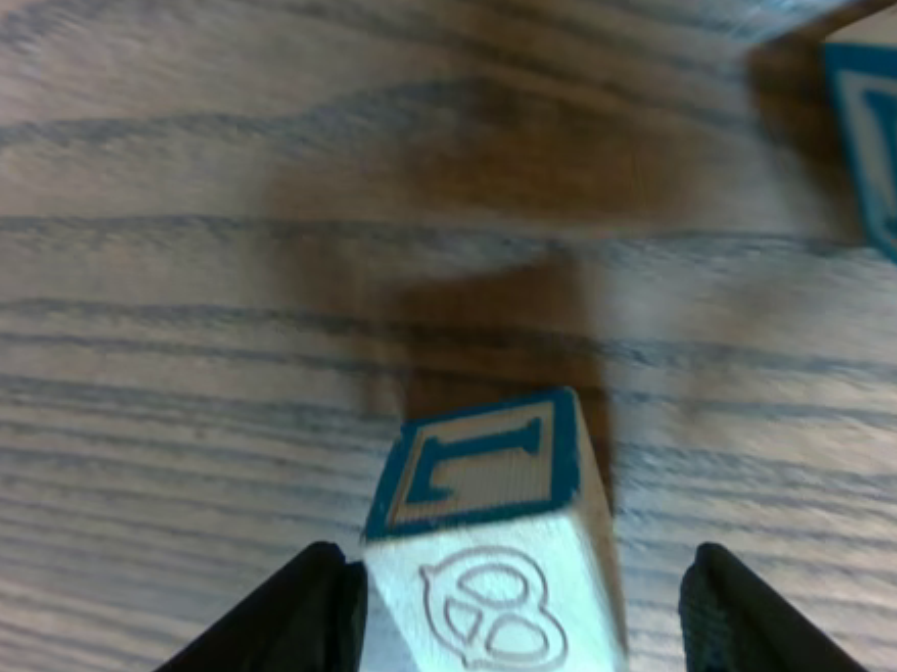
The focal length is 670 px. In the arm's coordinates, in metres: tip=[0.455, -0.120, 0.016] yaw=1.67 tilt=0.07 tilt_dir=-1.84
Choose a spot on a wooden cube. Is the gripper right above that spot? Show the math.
Wooden cube: at (491, 556)
Where the gripper would land: (493, 581)
Error right in the image ≈ 0.001 m
Error up in the image ≈ 0.011 m
Image right, in the arm's axes = (cos(yaw), sin(yaw)) = (cos(1.67), sin(1.67)) = (-0.099, 0.995)
Image up, in the arm's axes = (-sin(yaw), cos(yaw)) = (-0.995, -0.099)
Move = error right * image right + error up * image up = 0.001 * (-0.099, 0.995) + 0.011 * (-0.995, -0.099) = (-0.011, 0.000) m
New position = tip + move = (0.455, -0.120) + (-0.011, 0.000) = (0.444, -0.120) m
Length of the move = sqrt((-0.011)^2 + 0.000^2) = 0.011 m
Lined up (within 0.02 m)? 0.011 < 0.02, so yes
